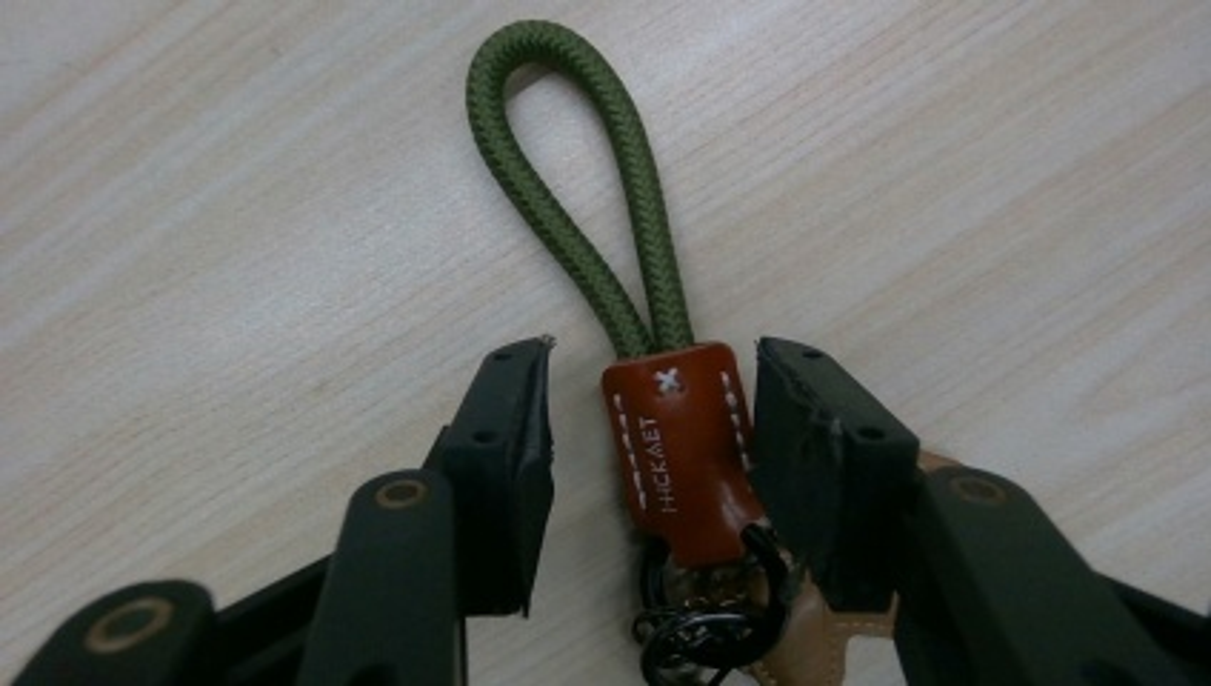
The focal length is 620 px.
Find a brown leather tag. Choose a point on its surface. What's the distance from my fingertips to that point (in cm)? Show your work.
Where the fingertips would meet: at (658, 384), depth ≈ 11.4 cm
Brown leather tag: at (681, 453), depth ≈ 10.4 cm
Ahead = object depth − fingertip depth = 10.4 − 11.4 = -1.0 cm
Right of the fingertips ≈ 0.3 cm
Down from the fingertips ≈ 1.1 cm
Distance = √(ahead² + right² + down²) = √((-1.0)² + 0.3² + 1.1²) = 1.5 cm
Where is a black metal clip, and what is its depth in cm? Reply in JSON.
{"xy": [701, 630], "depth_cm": 9.8}
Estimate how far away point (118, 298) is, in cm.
12.0
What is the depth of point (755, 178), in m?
0.12
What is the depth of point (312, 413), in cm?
12.1
